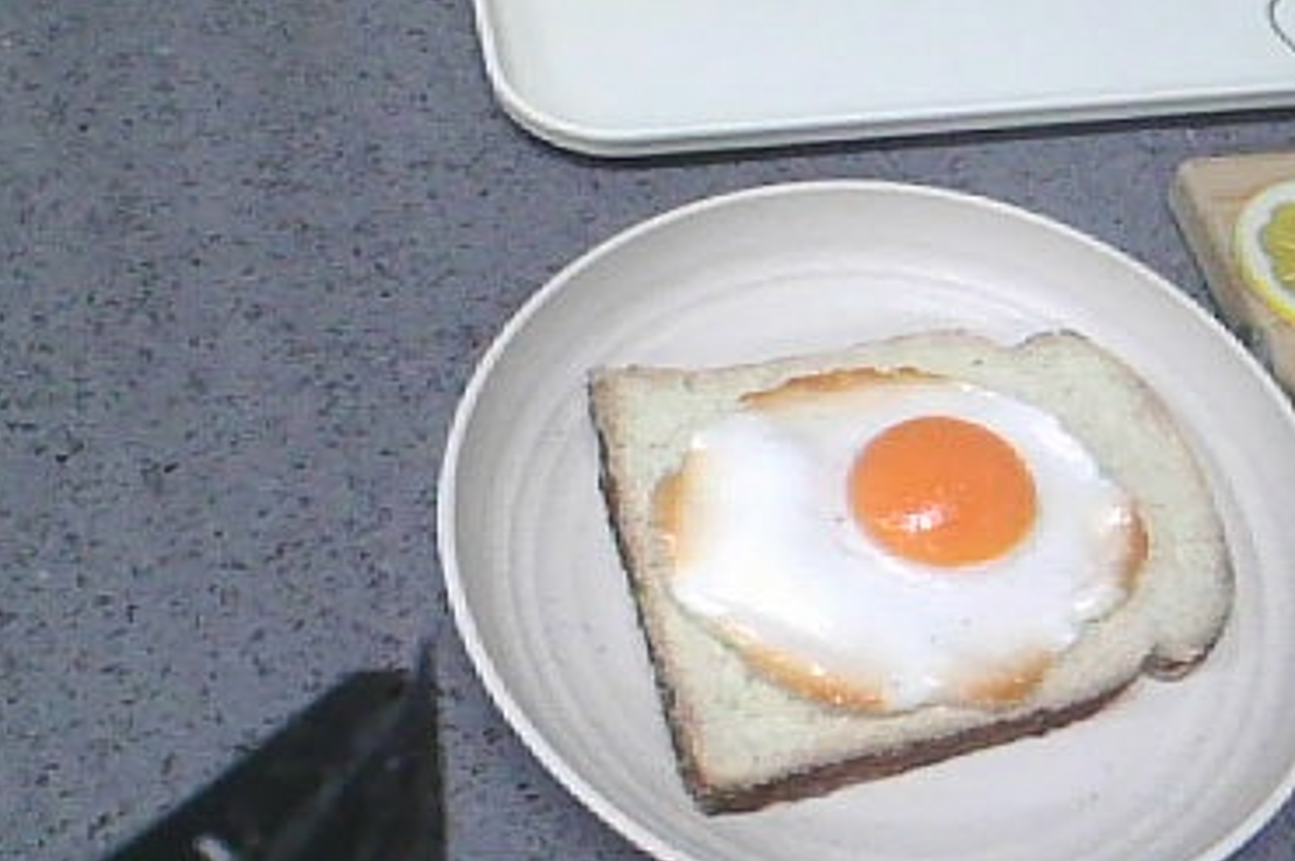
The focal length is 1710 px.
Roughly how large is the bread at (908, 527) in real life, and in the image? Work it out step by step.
Physical size ≈ 13.4 cm
Edge pixels: (636, 602), (1190, 451)
Size in the image = √((1190 − 636)² + (602 − 451)²) = 574 px
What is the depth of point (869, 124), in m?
0.480
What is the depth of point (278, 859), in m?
0.083
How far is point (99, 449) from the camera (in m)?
0.380
